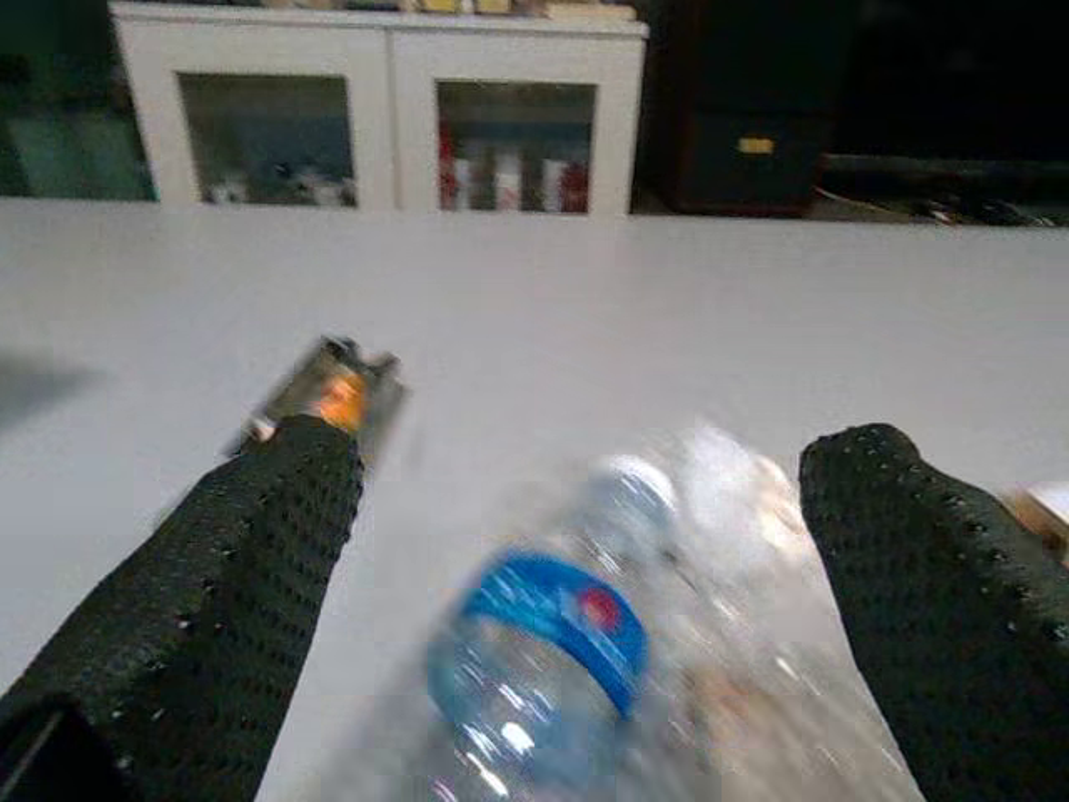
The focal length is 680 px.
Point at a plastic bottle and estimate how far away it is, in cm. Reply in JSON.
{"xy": [537, 667], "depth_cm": 14.2}
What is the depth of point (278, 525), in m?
0.07
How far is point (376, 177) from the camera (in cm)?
103.1
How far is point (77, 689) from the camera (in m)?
0.05
